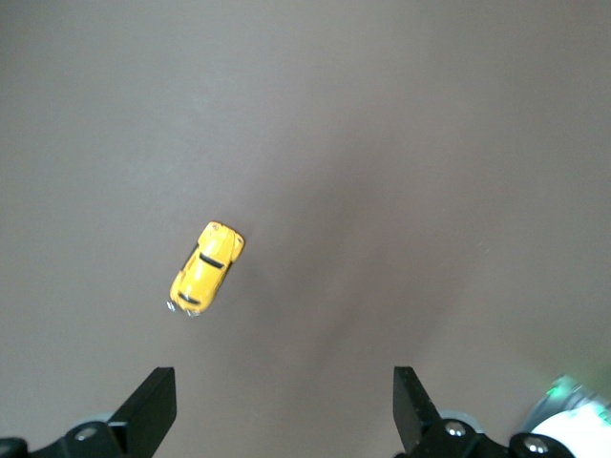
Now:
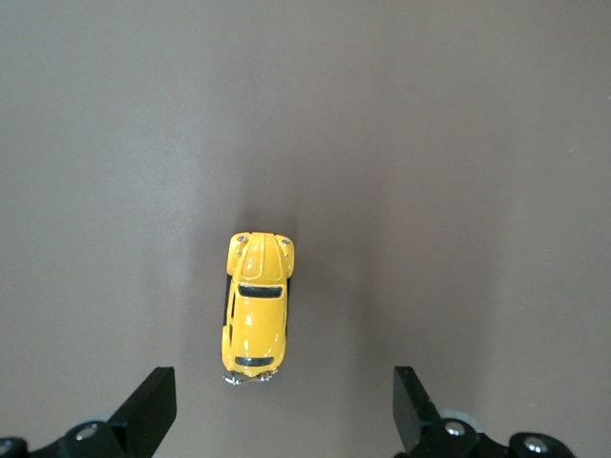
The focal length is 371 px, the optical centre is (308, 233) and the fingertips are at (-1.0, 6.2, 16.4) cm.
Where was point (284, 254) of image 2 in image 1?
[235, 247]
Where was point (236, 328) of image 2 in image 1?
[187, 276]
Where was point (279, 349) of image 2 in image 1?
[206, 299]
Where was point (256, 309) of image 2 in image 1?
[204, 270]
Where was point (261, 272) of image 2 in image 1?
[217, 251]
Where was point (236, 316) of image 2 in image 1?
[191, 269]
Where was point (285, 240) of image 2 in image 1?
[240, 239]
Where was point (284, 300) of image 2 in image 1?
[222, 273]
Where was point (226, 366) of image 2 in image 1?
[171, 295]
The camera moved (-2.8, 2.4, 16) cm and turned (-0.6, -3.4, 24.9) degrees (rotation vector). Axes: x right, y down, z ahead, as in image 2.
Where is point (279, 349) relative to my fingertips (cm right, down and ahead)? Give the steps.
Same point in image 1: (206, 299)
Lens distortion: small
Without the rotation = (206, 299) rotated by (0.6, 3.4, -24.9) degrees = (265, 326)
Shift in y = 326 - 349 = -23 px
Pixels from centre = 326 - 233 = 93 px
Depth = (focal length · move down - pixels from centre · move ahead) / shift = (371 · 2.4 - 93 · 16) / (-23) = (890.4 - 1488) / (-23) = -597.6 / (-23) = 26.0 cm
Right of the camera = (x - centre x) · depth / focal length = (279 - 308) · 26.0 / 371 = -2.0 cm
Down from the camera = (y - centre y) · depth / focal length = (349 - 233) · 26.0 / 371 = 8.1 cm
Offset = (right, down, depth) - fingertips = (-2.0, 8.1, 26.0) - (-1.0, 6.2, 16.4) = (-1.0, 1.9, 9.6) cm
Is that point where the fingertips would close? no
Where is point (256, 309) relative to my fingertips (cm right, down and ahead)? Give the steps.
Same point in image 1: (204, 270)
Lens distortion: small
Without the rotation = (204, 270) rotated by (0.6, 3.4, -24.9) degrees = (251, 301)
Shift in y = 301 - 309 = -8 px, too small to triangulate
Depth ≈ 24.6 cm
Right of the camera = (x - centre x) · depth / focal length = (256 - 308) · 24.6 / 371 = -3.4 cm
Down from the camera = (y - centre y) · depth / focal length = (309 - 233) · 24.6 / 371 = 5.0 cm
Offset = (right, down, depth) - fingertips = (-3.4, 5.0, 24.6) - (-1.0, 6.2, 16.4) = (-2.4, -1.2, 8.2) cm
Is that point where the fingertips would close? no
